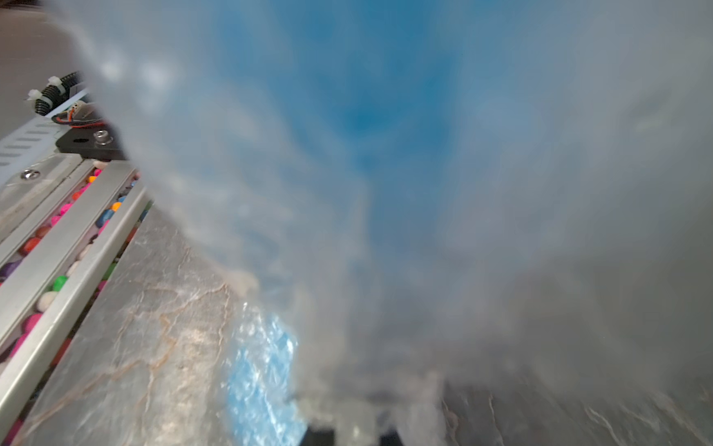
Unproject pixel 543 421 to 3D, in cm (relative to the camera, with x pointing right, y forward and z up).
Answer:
(8.5, 13.3, -8.4)

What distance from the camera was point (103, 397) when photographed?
4.55 inches

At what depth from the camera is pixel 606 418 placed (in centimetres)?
13.7

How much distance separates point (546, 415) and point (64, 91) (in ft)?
1.477

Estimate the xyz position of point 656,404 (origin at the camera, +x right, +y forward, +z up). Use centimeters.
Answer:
(14.7, 14.4, -8.3)

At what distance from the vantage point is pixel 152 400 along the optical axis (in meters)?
0.117

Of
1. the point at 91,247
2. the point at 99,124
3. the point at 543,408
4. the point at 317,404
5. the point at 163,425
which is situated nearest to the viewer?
the point at 317,404

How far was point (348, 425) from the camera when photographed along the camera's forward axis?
69 millimetres

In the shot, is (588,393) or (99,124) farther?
(99,124)

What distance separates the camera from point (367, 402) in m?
0.072

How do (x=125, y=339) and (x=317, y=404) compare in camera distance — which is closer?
(x=317, y=404)

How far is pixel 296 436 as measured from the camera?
0.116 meters

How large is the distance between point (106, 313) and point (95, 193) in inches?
4.17

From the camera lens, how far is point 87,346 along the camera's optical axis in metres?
0.127

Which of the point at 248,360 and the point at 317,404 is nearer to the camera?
the point at 317,404

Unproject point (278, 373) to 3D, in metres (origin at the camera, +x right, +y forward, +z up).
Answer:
(-0.037, 0.130, -0.065)

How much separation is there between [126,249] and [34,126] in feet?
0.601

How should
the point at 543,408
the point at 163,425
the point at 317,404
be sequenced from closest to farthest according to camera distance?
the point at 317,404, the point at 163,425, the point at 543,408

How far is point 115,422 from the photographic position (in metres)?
0.111

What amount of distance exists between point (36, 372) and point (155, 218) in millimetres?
92

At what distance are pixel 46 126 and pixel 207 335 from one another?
260 millimetres

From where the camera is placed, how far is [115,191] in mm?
197

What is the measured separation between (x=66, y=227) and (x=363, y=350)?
0.211 m
